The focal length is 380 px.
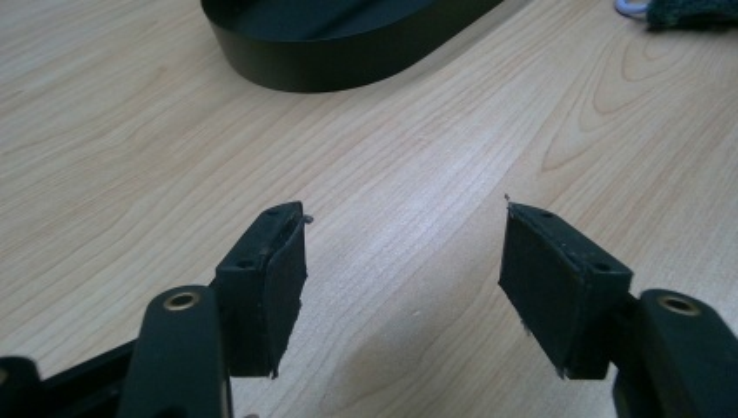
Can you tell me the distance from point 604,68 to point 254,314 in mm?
210

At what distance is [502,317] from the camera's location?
0.129m

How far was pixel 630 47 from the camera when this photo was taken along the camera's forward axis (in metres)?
0.201

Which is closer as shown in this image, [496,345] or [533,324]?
[533,324]

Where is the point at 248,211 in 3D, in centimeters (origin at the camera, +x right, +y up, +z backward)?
(-5.4, -0.1, -16.7)

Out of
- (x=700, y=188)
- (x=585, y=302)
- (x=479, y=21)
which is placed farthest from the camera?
(x=479, y=21)

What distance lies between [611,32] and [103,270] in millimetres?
282

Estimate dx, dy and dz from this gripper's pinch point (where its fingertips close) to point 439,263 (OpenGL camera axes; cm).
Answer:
(1.7, -1.3, -2.9)

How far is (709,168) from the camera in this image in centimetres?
15.3

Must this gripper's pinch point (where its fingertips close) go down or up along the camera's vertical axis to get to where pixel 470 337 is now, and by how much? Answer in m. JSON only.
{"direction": "down", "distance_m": 0.035}

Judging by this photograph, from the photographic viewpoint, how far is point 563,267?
2.91 inches

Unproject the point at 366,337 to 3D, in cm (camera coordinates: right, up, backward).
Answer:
(-0.1, -4.4, -13.0)

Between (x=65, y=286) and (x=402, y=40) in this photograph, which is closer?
(x=65, y=286)

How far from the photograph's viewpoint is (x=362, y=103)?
0.199 m

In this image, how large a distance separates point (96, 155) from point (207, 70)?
80mm

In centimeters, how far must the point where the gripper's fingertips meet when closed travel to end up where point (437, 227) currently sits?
4.2

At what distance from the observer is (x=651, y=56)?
0.195 metres

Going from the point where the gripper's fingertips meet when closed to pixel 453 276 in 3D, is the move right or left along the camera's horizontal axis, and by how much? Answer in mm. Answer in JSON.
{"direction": "right", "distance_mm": 21}

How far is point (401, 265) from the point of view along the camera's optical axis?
14.4 centimetres

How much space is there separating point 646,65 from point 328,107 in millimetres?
165

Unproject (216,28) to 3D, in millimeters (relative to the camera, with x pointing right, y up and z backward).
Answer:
(-84, 100, -207)

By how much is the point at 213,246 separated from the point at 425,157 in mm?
100

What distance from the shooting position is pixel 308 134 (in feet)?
0.625

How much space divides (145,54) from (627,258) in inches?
11.62

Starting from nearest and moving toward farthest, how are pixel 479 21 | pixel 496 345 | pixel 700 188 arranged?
pixel 496 345, pixel 700 188, pixel 479 21

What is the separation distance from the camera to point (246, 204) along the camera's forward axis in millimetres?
169

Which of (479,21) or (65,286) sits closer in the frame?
(65,286)
